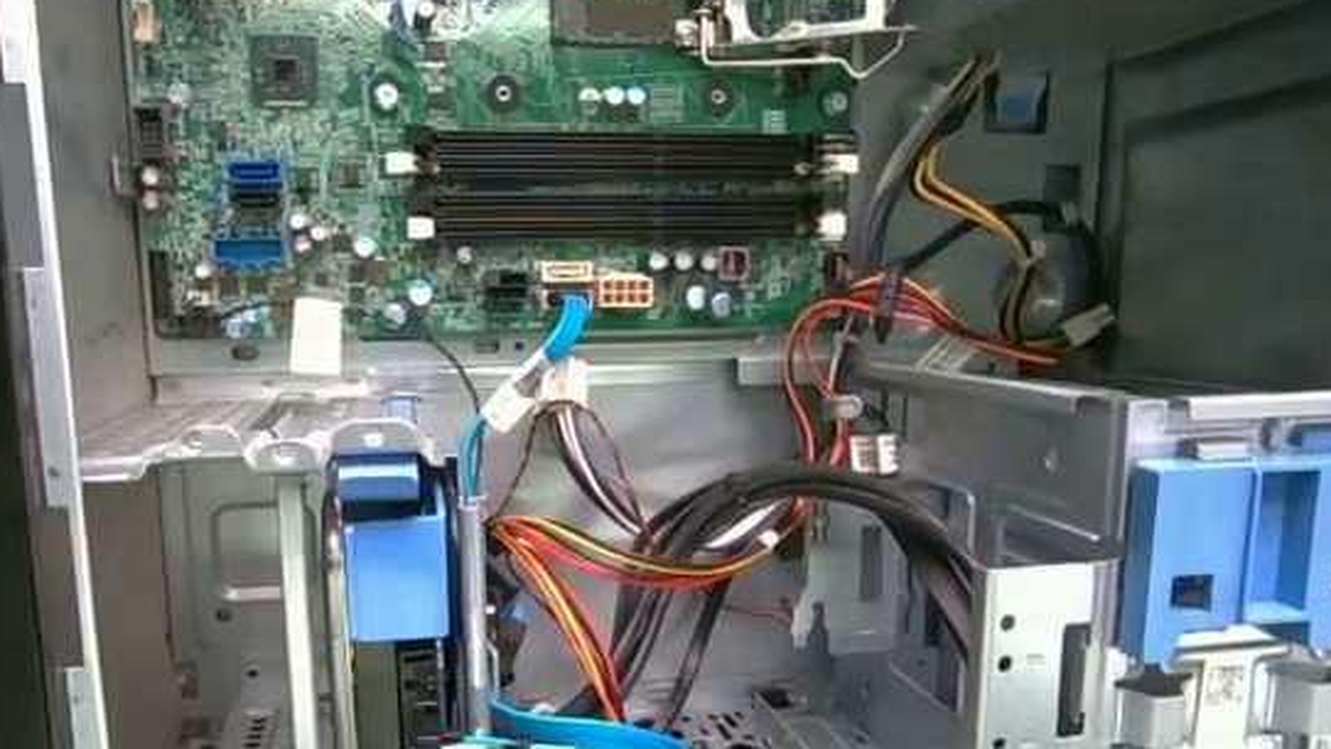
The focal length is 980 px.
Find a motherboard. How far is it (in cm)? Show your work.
Position in the image: (433, 106)
Opposite edges: (133, 93), (848, 93)
Size in pixels = 848 − 133 = 715 px
True size ≈ 24.4 cm
Distance from the camera = focal length × true size ÷ size in pixels = 980 × 24.4 ÷ 715 = 33.4 cm
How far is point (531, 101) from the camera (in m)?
0.333
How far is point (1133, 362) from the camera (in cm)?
36.4
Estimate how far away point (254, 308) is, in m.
0.328
